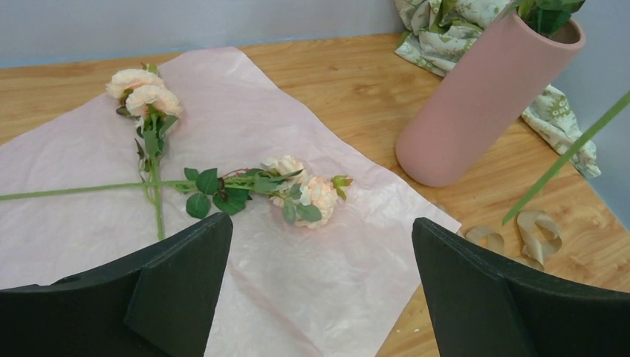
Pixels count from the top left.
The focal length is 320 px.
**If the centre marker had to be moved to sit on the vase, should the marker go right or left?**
Right

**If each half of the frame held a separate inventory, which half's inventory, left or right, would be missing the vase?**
Left

